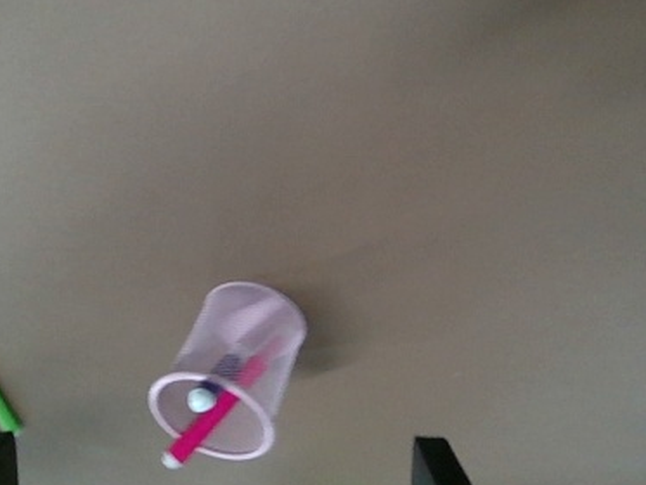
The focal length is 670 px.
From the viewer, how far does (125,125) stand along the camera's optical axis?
0.436m

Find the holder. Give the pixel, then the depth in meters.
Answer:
(246, 319), 0.480 meters

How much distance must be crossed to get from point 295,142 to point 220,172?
2.34 inches

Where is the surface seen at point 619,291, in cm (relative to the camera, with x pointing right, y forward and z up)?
(18.1, 43.0, -3.0)

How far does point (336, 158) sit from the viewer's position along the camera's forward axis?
1.361ft

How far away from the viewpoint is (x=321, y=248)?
0.464 metres

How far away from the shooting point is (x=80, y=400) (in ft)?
2.172

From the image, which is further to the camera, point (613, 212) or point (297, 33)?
point (613, 212)

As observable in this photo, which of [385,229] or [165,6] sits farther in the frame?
[385,229]

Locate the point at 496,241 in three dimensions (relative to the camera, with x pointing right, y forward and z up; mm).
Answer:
(107, 428, 1)

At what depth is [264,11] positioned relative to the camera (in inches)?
14.39

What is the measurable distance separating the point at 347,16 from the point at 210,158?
0.135 meters

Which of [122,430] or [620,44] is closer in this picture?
[620,44]

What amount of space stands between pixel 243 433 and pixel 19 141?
10.50 inches

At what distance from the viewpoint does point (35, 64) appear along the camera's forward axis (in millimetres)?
422

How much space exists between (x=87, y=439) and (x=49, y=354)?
0.130m

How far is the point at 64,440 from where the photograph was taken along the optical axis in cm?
72.0

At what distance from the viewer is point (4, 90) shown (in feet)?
1.451
